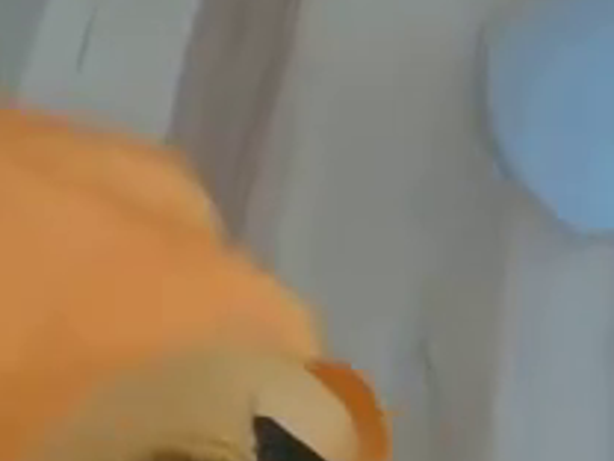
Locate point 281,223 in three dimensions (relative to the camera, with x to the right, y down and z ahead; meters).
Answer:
(-0.009, -0.002, 0.286)

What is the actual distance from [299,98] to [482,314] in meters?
0.092

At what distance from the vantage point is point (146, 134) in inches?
10.45

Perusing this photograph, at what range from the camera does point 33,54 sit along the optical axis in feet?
0.825

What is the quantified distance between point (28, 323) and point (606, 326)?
225mm

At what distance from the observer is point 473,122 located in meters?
0.353

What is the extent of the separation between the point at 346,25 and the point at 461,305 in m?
0.099

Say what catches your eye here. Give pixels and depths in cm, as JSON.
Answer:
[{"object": "orange towel", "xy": [187, 412], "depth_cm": 10.2}]

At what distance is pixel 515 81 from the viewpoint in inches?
13.73

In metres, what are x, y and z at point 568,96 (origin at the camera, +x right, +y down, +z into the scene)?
(0.081, -0.042, 0.332)

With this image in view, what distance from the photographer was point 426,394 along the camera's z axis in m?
0.300

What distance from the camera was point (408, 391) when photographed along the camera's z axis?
0.970 feet

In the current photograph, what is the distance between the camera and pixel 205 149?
0.277m

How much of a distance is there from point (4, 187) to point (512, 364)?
0.181 m

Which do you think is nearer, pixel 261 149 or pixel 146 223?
pixel 146 223

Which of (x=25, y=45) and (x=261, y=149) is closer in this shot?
(x=25, y=45)

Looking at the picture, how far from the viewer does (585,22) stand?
0.326 meters
